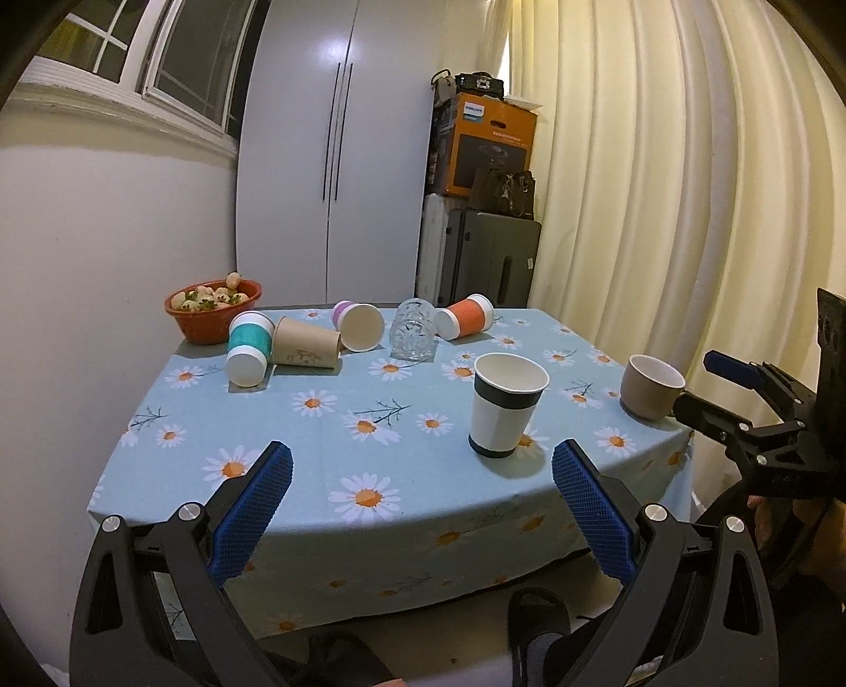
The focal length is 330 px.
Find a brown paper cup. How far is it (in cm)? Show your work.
Position in the image: (306, 344)
Edges: (304, 366), (308, 323)
Apparent size = √((308 − 304)² + (366 − 323)²) = 43 px
True size ≈ 5.8 cm
Distance = focal length × true size ÷ apparent size = 330 × 5.8 ÷ 43 = 44.5 cm
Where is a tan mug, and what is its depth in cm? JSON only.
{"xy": [650, 387], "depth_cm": 36.8}
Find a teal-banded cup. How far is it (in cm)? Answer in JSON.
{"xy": [251, 330], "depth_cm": 39.0}
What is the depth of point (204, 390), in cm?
35.6
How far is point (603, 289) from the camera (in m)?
1.137
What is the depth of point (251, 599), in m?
0.243
